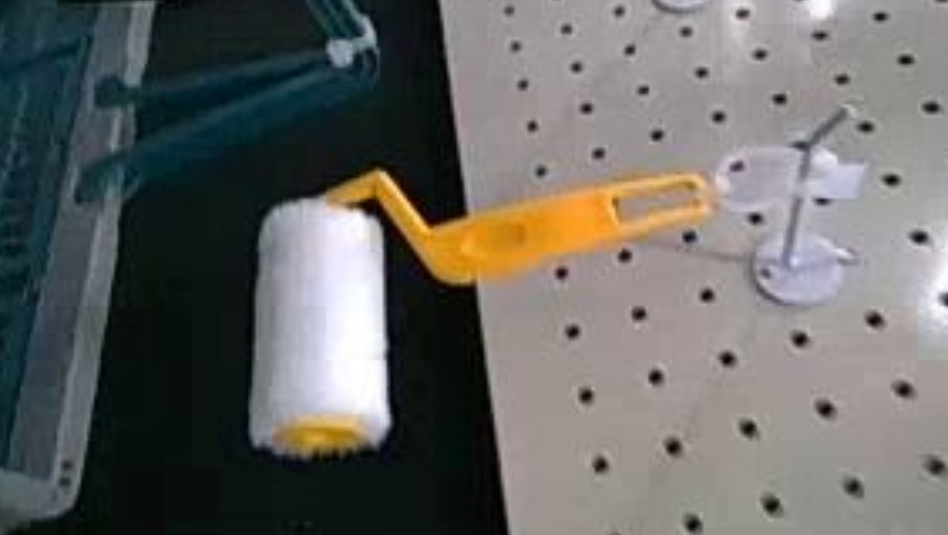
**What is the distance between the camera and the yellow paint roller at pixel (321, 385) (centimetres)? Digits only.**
22.3

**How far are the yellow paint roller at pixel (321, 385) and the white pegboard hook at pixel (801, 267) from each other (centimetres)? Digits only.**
18.8

